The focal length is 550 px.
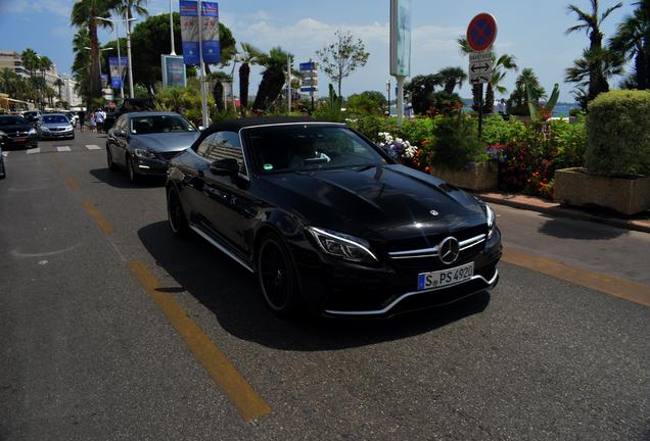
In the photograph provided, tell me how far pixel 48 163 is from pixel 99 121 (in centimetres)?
2234

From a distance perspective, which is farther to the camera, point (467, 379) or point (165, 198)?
point (165, 198)

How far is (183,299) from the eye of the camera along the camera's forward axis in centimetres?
480

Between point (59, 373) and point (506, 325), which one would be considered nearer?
point (59, 373)

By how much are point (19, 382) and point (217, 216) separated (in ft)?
7.97

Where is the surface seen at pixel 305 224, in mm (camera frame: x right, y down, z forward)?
(-139, 25, 3857)

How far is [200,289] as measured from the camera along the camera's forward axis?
16.5 ft

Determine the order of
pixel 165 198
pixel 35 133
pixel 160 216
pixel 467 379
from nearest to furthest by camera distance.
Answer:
1. pixel 467 379
2. pixel 160 216
3. pixel 165 198
4. pixel 35 133

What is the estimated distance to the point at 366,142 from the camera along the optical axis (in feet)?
18.7

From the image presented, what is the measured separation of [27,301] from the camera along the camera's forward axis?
4.83 meters

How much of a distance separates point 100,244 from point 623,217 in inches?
271

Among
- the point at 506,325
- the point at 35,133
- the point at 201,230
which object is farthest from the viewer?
the point at 35,133

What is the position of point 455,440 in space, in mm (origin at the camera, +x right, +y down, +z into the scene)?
(646, 1092, 2738)

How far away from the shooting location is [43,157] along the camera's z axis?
65.1 ft

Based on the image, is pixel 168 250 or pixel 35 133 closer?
pixel 168 250

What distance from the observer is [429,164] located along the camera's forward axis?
10.9 metres

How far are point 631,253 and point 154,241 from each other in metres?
5.59

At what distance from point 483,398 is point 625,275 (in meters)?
3.10

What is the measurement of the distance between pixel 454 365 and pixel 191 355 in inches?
68.2

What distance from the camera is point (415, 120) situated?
1255 centimetres

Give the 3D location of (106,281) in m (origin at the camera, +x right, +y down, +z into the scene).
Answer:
(-2.12, 0.59, 5.37)

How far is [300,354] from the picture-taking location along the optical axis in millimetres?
3689

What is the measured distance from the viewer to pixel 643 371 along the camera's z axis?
3439mm
